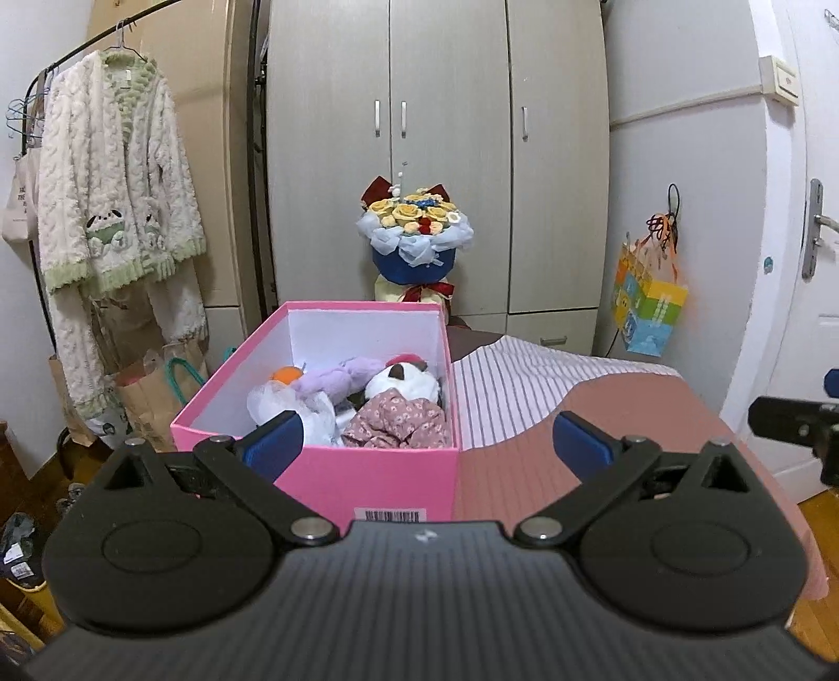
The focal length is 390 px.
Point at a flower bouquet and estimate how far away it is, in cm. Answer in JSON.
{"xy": [415, 232], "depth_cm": 83.4}
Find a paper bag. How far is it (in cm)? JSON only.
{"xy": [150, 401], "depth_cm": 90.0}
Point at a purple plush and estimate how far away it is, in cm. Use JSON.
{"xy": [339, 381], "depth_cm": 37.4}
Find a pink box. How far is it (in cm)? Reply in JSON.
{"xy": [345, 483], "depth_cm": 23.4}
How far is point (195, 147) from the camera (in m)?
1.002
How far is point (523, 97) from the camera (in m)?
0.992
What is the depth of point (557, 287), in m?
1.220
